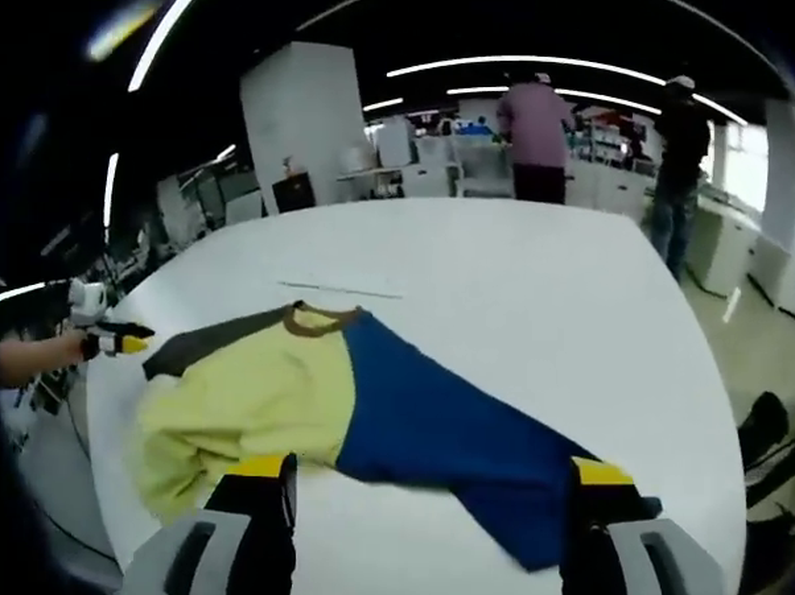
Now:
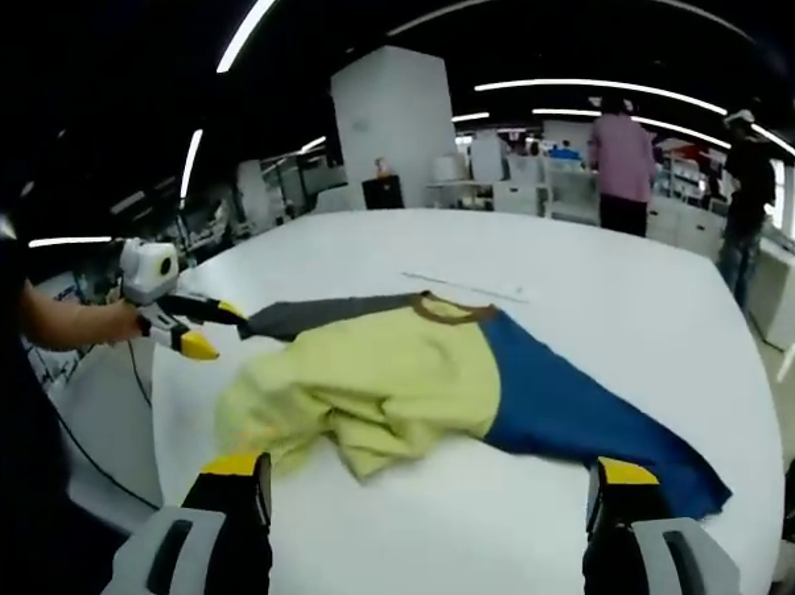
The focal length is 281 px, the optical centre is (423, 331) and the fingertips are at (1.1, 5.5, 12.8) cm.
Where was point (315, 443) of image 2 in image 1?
[198, 482]
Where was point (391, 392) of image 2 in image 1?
[244, 426]
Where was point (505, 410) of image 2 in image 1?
[355, 433]
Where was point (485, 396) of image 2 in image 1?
[337, 418]
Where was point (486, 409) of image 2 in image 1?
[336, 433]
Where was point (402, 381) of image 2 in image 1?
[257, 412]
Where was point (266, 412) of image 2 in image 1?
[150, 460]
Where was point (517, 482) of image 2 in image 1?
[370, 514]
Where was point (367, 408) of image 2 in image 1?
[228, 445]
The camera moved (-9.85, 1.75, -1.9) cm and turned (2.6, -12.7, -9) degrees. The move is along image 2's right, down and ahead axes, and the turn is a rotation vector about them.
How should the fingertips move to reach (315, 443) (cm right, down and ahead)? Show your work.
Same point in image 1: (198, 482)
Lens distortion: too large to triangulate
Depth by eye ~ 24.9 cm
Right of the camera ~ -10.8 cm
Down from the camera ~ 11.2 cm
From the fingertips = (right, down, depth) - fingertips = (-10.8, 11.2, 24.9) - (1.1, 5.5, 12.8) = (-11.9, 5.7, 12.1) cm
Would the fingertips close on that exact spot? no
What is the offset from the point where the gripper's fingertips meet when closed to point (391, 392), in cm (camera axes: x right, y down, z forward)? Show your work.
Same point in image 1: (244, 426)
Lens distortion: too large to triangulate
Depth by eye ~ 26.4 cm
Right of the camera ~ -3.1 cm
Down from the camera ~ 5.9 cm
From the fingertips = (right, down, depth) - fingertips = (-3.1, 5.9, 26.4) - (1.1, 5.5, 12.8) = (-4.2, 0.4, 13.6) cm
Would the fingertips close on that exact spot? no
